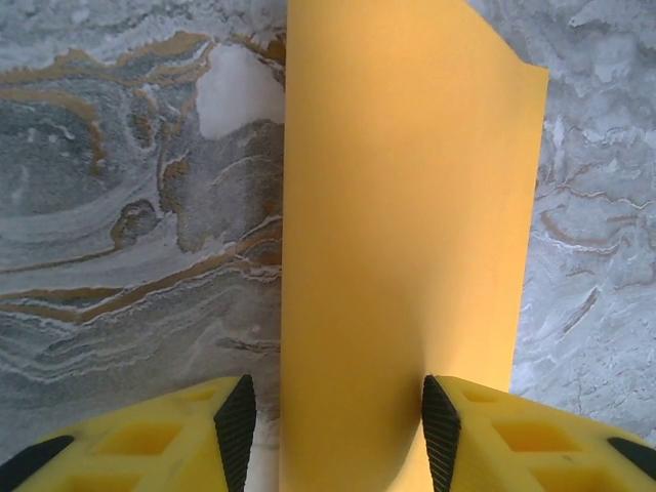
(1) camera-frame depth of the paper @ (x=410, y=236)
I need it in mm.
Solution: 92
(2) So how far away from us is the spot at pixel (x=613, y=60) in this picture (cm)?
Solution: 13.9
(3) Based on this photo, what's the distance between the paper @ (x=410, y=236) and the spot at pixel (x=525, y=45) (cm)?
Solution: 7.4
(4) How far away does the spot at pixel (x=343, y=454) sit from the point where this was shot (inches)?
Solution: 3.7
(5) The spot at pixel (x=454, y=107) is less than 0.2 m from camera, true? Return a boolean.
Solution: true
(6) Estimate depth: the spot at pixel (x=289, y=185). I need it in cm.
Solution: 8.5
